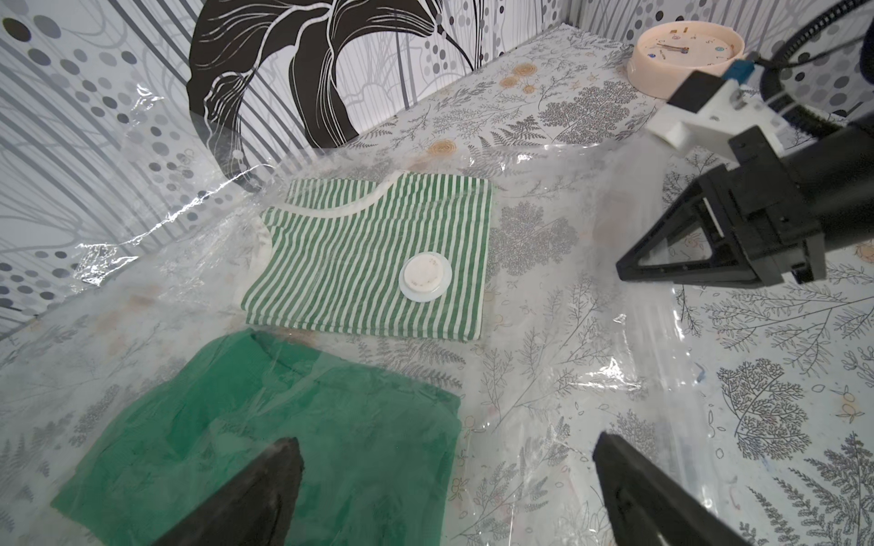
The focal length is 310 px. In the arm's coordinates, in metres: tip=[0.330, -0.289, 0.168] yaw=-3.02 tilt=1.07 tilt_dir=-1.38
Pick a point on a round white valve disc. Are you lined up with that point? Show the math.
Round white valve disc: at (424, 278)
Spot straight below the gripper: (468, 474)
Offset right in the image ≈ -0.035 m
Offset up in the image ≈ 0.158 m
Image right, in the arm's axes = (cos(yaw), sin(yaw)) = (cos(-3.02), sin(-3.02)) = (-0.993, -0.121)
Image up, in the arm's axes = (-sin(yaw), cos(yaw)) = (0.121, -0.993)
Move = offset right * image right + offset up * image up = -0.035 * (-0.993, -0.121) + 0.158 * (0.121, -0.993) = (0.054, -0.153) m
Target = tip + move = (0.330, -0.289) + (0.054, -0.153) = (0.384, -0.442) m
Length of the move = sqrt(0.054^2 + (-0.153)^2) = 0.162 m
Lined up (within 0.02 m)? 0.162 >= 0.02, so no
